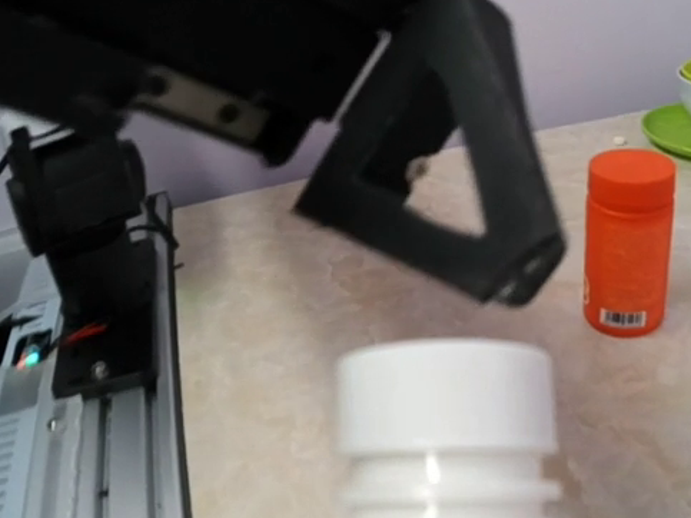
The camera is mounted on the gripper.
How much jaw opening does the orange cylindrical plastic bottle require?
About 0.050 m across.
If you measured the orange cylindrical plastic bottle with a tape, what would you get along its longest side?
around 0.116 m
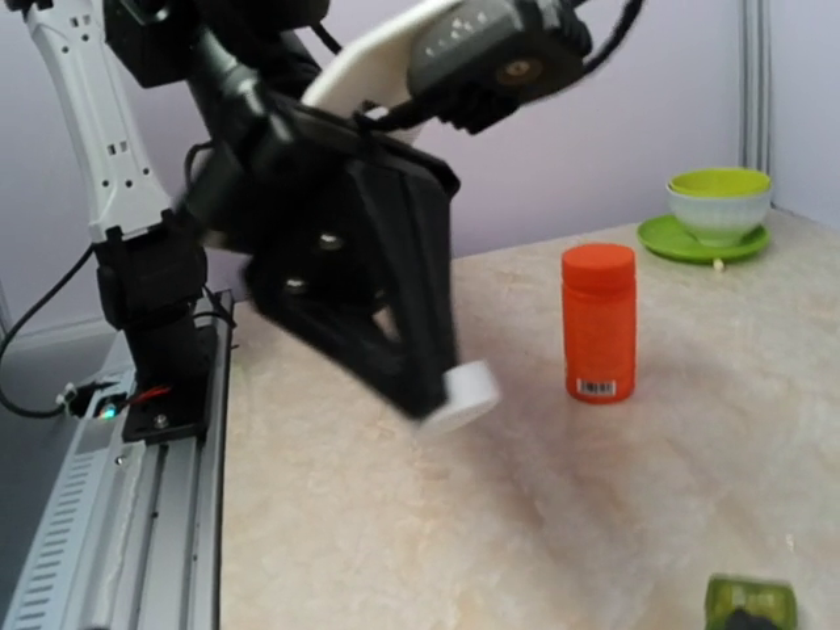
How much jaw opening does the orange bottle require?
About 0.050 m across.
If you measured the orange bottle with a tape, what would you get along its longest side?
around 0.115 m
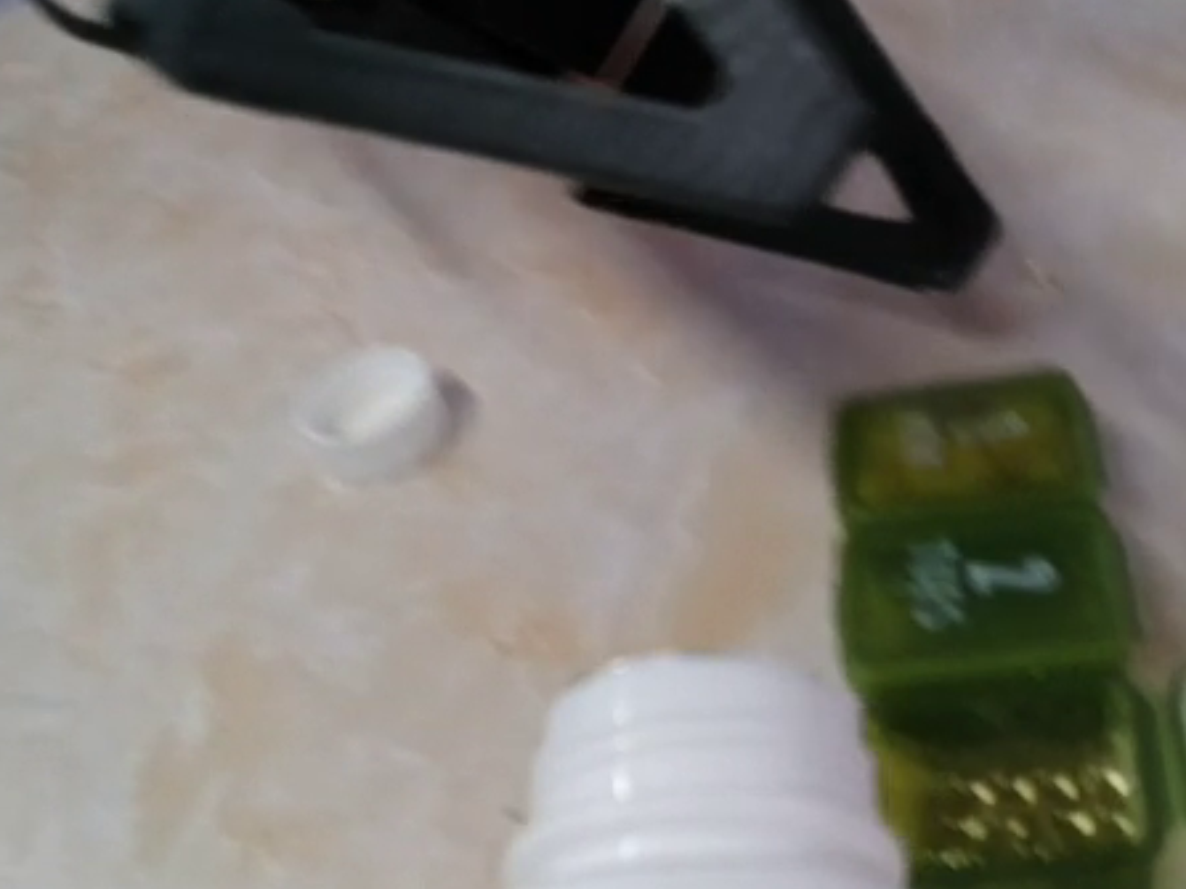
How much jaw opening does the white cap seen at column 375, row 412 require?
About 0.031 m across.
